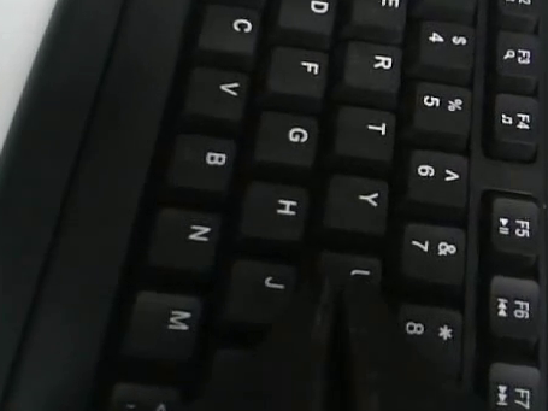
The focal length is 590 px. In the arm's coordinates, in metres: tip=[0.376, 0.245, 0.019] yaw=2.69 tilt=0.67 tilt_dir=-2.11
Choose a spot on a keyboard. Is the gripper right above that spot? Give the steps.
Keyboard: pixel (270, 104)
Where the gripper would land: (332, 350)
Offset right in the image ~ -0.016 m
Offset up in the image ~ 0.060 m
Image right, in the arm's axes = (cos(yaw), sin(yaw)) = (cos(2.69), sin(2.69)) = (-0.900, 0.436)
Image up, in the arm's axes = (-sin(yaw), cos(yaw)) = (-0.436, -0.900)
Move = offset right * image right + offset up * image up = -0.016 * (-0.900, 0.436) + 0.060 * (-0.436, -0.900) = (-0.012, -0.061) m
Goal = tip + move = (0.376, 0.245) + (-0.012, -0.061) = (0.364, 0.184) m
Distance to move = sqrt((-0.012)**2 + (-0.061)**2) = 0.062 m
Lined up (within 0.02 m)? 0.062 >= 0.02, so no
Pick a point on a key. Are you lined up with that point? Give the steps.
Key: pixel (163, 330)
Where the gripper would land: (332, 350)
Offset right in the image ~ -0.036 m
Offset up in the image ~ 0.004 m
Image right, in the arm's axes = (cos(yaw), sin(yaw)) = (cos(2.69), sin(2.69)) = (-0.900, 0.436)
Image up, in the arm's axes = (-sin(yaw), cos(yaw)) = (-0.436, -0.900)
Move = offset right * image right + offset up * image up = -0.036 * (-0.900, 0.436) + 0.004 * (-0.436, -0.900) = (0.031, -0.019) m
Goal = tip + move = (0.376, 0.245) + (0.031, -0.019) = (0.407, 0.226) m
Distance to move = sqrt(0.031**2 + (-0.019)**2) = 0.036 m
Lined up (within 0.02 m)? 0.036 >= 0.02, so no
